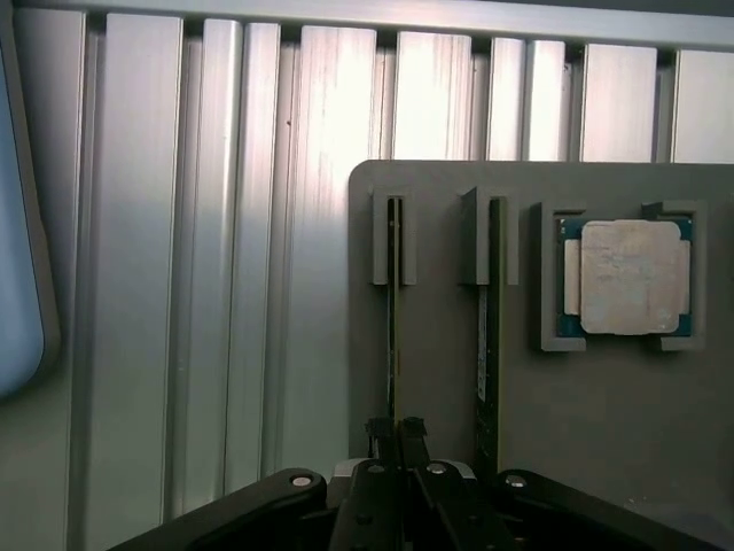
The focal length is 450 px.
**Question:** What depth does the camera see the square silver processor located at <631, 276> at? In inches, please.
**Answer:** 6.7 in

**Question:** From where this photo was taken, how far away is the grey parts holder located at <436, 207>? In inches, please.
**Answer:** 7.1 in

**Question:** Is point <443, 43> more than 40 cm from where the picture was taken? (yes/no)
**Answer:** no

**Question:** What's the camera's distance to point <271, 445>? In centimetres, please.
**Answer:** 18.7 cm

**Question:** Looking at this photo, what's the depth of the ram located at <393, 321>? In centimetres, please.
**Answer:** 16.3 cm

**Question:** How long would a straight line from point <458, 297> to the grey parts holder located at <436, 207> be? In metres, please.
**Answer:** 0.037 m

